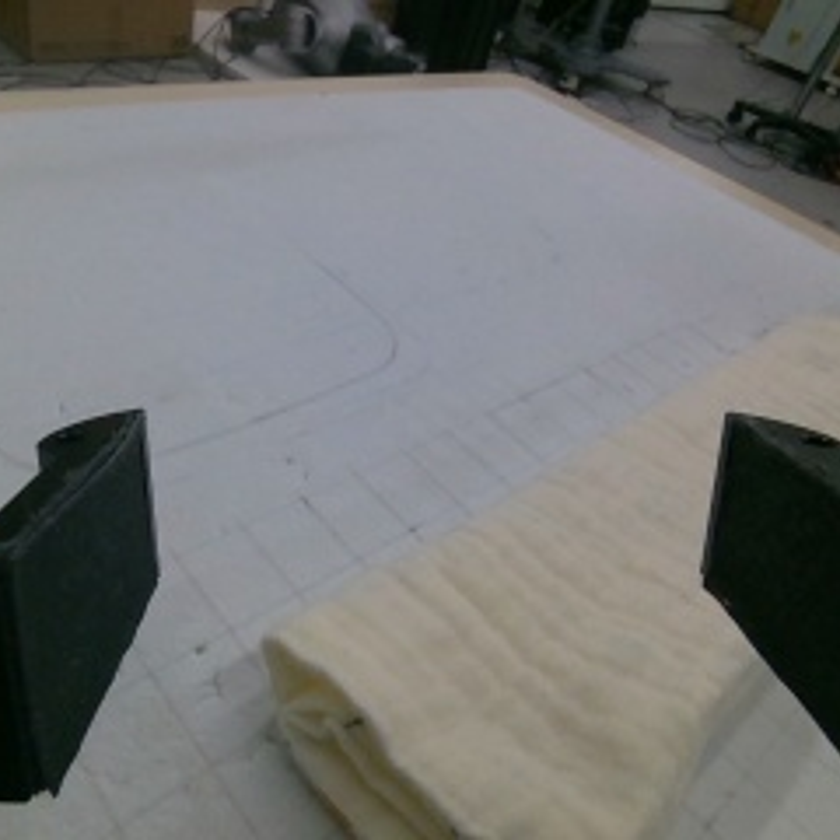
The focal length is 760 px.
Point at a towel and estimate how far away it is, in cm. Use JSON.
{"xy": [509, 684], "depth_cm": 15.3}
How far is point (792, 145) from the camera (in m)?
3.258
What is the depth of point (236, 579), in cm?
18.5
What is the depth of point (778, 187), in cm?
279.6
